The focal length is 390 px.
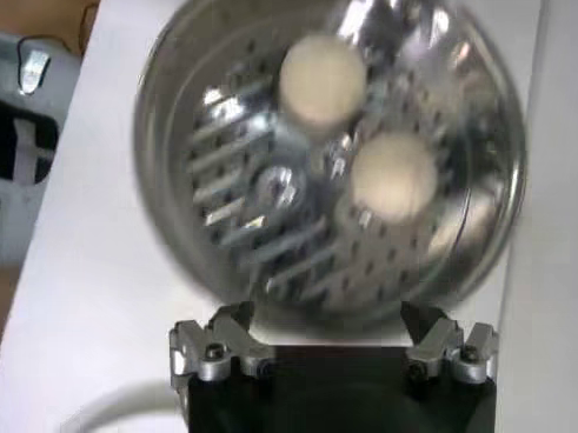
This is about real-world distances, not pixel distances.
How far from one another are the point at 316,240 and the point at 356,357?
0.189 meters

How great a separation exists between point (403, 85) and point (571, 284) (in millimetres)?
379

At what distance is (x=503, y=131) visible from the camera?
300 mm

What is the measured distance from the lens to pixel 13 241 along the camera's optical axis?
93.6 cm

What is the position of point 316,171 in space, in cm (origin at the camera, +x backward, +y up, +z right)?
(-35.1, 4.1, 2.5)

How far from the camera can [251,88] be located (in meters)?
0.354

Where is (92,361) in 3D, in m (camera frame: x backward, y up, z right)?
(-0.459, -0.169, -0.228)

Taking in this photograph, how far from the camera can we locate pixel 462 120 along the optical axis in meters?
0.353

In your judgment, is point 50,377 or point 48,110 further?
point 48,110

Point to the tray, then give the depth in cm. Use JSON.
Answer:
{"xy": [283, 222], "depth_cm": 34.5}

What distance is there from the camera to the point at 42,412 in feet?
1.475

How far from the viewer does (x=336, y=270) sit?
1.129ft

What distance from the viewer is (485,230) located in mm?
296

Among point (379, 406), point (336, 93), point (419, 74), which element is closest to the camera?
point (379, 406)

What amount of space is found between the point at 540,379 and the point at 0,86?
1.275m

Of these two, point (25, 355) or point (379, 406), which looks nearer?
point (379, 406)

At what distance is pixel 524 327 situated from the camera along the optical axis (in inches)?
19.14

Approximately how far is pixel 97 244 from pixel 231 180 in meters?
0.228
